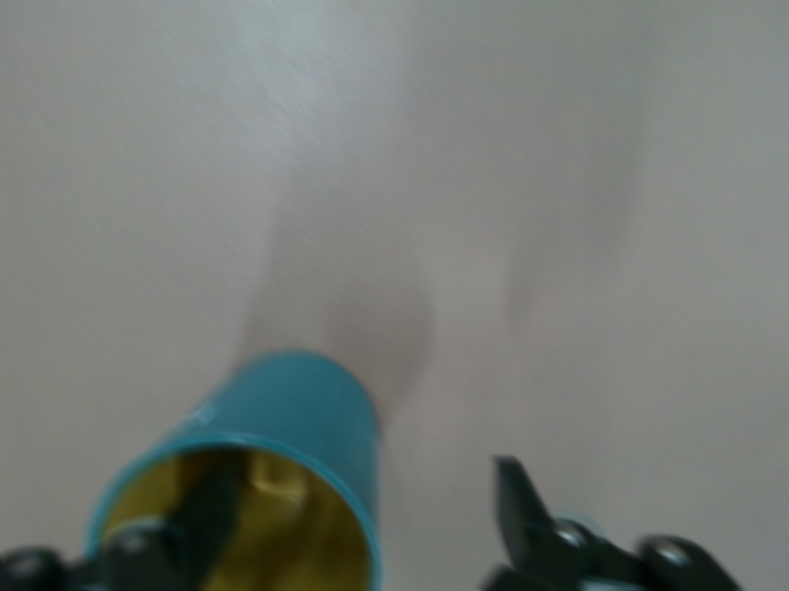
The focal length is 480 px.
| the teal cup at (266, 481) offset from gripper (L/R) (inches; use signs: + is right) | -2.0 |
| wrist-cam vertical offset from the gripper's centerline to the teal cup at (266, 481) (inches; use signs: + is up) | -1.3 |
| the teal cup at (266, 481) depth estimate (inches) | 8.8 |
